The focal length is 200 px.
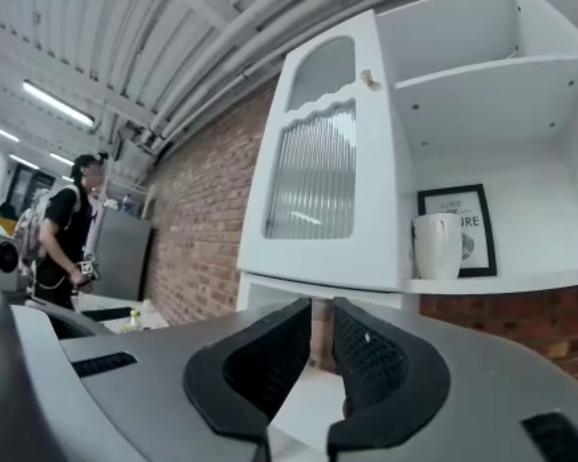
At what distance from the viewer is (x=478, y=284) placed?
0.522 ft

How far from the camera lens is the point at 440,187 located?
0.383 metres

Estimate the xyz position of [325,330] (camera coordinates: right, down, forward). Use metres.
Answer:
(0.103, 0.300, 0.575)

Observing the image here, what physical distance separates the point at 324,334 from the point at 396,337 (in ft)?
1.900

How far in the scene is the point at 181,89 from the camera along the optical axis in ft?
4.444

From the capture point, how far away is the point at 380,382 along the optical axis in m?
0.067

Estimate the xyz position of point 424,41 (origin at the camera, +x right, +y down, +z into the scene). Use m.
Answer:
(0.361, -0.510, 0.329)

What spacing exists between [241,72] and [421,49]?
4.195ft

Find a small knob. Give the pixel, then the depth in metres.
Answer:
(368, 77), 0.258 metres

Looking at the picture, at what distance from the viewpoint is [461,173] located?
1.152 feet

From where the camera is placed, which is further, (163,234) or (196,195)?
(163,234)

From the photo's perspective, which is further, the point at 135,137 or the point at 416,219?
the point at 135,137

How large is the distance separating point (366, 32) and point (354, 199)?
1.349ft

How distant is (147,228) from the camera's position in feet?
6.304

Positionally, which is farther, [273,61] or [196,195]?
[196,195]

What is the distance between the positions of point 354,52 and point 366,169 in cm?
31.5

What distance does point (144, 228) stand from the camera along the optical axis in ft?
6.244

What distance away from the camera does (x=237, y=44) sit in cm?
113.8

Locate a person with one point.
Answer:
[61, 216]
